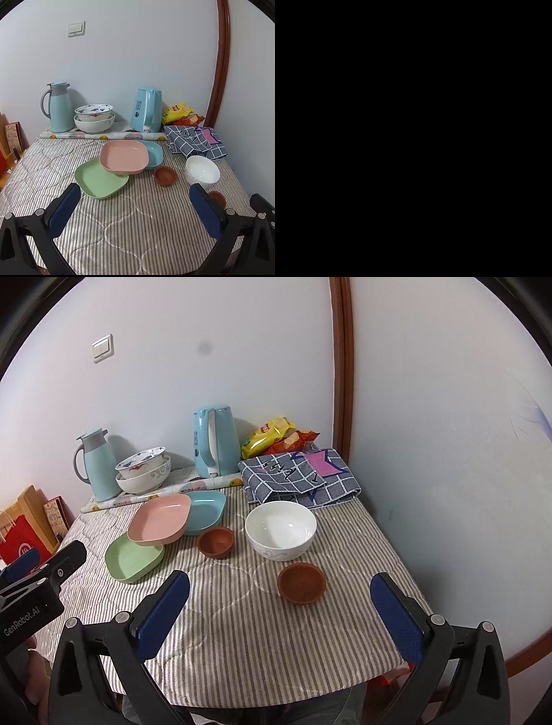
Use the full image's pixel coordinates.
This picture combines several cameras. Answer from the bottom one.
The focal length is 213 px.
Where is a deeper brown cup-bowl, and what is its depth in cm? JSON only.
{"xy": [216, 541], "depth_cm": 39.7}
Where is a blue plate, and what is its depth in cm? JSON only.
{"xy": [206, 511], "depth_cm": 47.8}
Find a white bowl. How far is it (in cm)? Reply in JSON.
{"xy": [280, 529], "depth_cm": 40.2}
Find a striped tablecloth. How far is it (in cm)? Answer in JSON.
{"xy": [221, 639], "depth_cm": 25.7}
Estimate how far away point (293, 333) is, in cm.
50.3
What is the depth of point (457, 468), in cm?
29.0
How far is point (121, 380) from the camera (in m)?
0.454
